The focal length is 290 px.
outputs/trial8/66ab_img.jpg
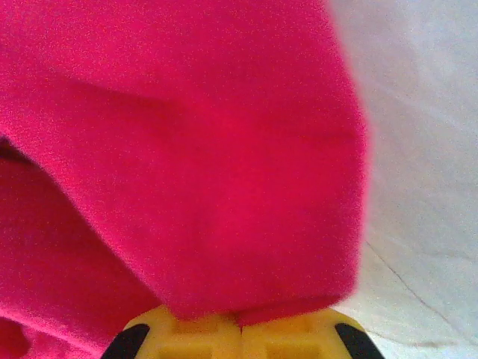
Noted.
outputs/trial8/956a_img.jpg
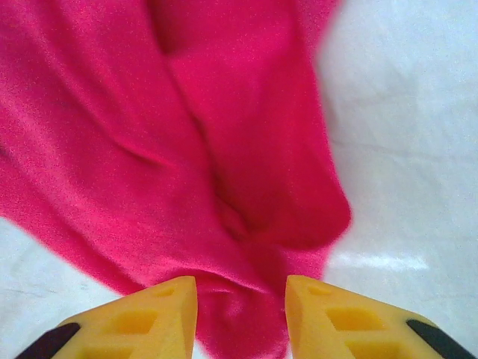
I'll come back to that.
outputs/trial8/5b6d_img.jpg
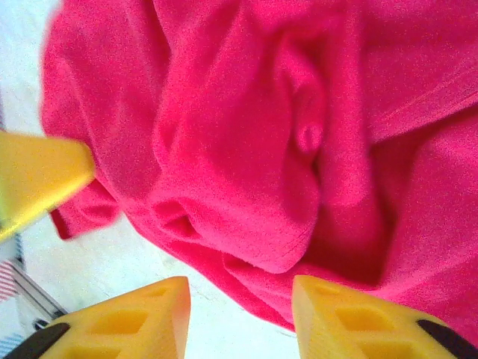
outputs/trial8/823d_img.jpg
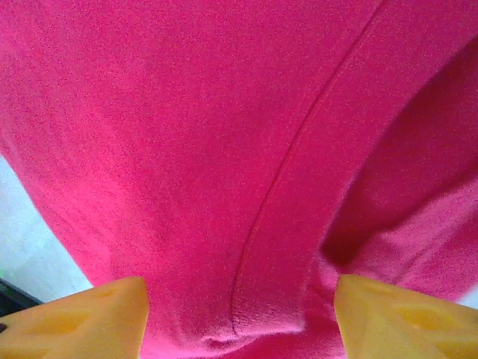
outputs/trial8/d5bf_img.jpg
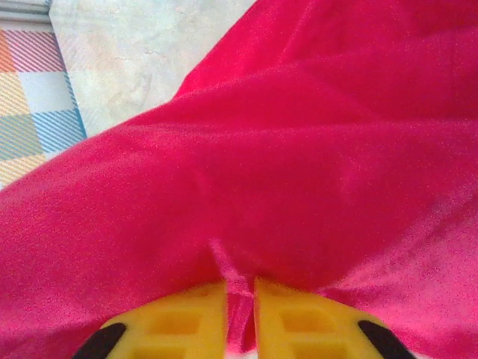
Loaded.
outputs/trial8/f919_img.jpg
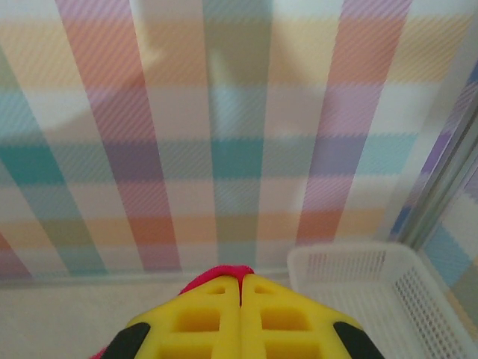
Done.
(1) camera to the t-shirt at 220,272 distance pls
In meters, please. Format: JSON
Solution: {"answer_m": 0.091}
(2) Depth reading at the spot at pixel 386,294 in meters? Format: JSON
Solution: {"answer_m": 0.625}
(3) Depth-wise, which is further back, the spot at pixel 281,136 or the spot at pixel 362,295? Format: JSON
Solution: {"answer": "spot at pixel 362,295"}
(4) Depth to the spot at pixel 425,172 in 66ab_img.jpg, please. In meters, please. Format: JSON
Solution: {"answer_m": 0.063}
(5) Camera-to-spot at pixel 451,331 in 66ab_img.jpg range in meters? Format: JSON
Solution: {"answer_m": 0.075}
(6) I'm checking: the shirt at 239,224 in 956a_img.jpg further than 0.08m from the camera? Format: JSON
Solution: {"answer": true}
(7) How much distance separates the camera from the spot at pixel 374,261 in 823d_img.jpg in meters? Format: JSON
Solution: {"answer_m": 0.105}
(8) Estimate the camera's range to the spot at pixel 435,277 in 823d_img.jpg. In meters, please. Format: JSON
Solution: {"answer_m": 0.107}
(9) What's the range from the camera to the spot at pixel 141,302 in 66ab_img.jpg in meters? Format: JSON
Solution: {"answer_m": 0.090}
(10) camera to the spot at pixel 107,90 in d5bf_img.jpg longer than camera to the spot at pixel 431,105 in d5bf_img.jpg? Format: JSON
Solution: {"answer": true}
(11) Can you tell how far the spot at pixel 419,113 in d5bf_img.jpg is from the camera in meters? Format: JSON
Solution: {"answer_m": 0.136}
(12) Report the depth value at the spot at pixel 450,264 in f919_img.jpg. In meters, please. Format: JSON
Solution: {"answer_m": 0.560}
